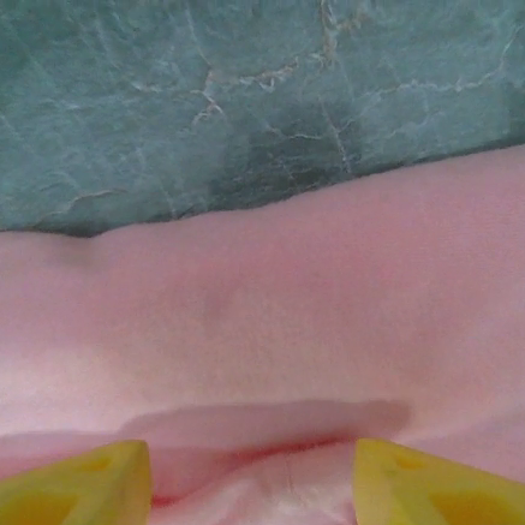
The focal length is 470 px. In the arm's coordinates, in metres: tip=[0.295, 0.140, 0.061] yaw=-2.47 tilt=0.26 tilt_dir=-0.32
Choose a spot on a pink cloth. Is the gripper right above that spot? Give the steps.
Pink cloth: pixel (435, 309)
Going straight down, the gripper lands at: (260, 425)
Offset right in the picture: about 0.037 m
Offset up in the picture: about 0.027 m
Picture right, in the arm's axes = (cos(yaw), sin(yaw)) = (cos(-2.47), sin(-2.47)) = (-0.783, -0.622)
Picture up, in the arm's axes = (-sin(yaw), cos(yaw)) = (0.622, -0.783)
Move = offset right * picture right + offset up * picture up = 0.037 * (-0.783, -0.622) + 0.027 * (0.622, -0.783) = (-0.012, -0.044) m
Target = tip + move = (0.295, 0.140) + (-0.012, -0.044) = (0.283, 0.096) m
Distance to move = sqrt((-0.012)^2 + (-0.044)^2) = 0.046 m
Lined up (within 0.02 m)? 0.046 >= 0.02, so no
